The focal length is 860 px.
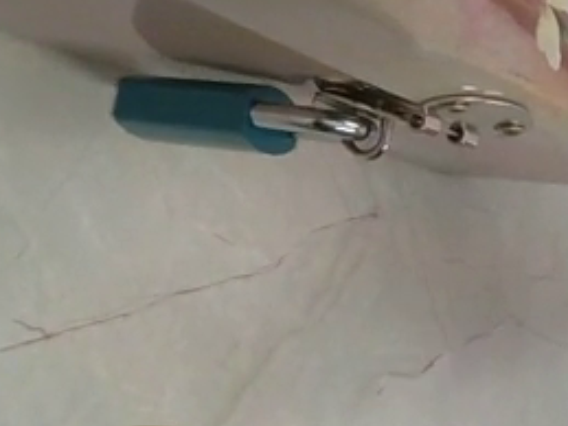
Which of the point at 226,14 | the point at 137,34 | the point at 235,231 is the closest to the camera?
the point at 226,14

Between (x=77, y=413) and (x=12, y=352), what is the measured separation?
19 millimetres

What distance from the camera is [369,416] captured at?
9.32 inches

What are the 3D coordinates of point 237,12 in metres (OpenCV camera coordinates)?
(-0.005, -0.023, 0.099)

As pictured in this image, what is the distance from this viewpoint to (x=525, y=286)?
0.954 ft

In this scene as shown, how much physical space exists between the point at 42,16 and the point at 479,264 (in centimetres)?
17.8

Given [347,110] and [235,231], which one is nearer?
[347,110]

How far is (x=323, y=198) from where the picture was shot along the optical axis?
0.215 metres

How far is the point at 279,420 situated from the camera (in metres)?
0.212

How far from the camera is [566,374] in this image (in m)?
0.320

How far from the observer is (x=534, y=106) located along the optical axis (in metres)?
0.124

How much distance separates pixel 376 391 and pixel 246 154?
0.082m

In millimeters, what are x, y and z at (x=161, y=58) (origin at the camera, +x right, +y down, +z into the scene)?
(-20, -26, 144)

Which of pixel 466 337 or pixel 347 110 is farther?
pixel 466 337

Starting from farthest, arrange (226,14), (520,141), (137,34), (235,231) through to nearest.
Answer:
(235,231) > (520,141) > (137,34) > (226,14)

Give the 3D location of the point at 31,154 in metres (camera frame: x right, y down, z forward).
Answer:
(-0.045, -0.011, 0.160)

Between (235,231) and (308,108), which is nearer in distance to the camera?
(308,108)

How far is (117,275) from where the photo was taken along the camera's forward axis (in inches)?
6.90

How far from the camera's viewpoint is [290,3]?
9.3 centimetres

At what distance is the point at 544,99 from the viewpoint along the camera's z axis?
12.1 cm

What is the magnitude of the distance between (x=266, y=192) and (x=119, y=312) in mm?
45

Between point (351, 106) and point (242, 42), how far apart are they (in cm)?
2.6
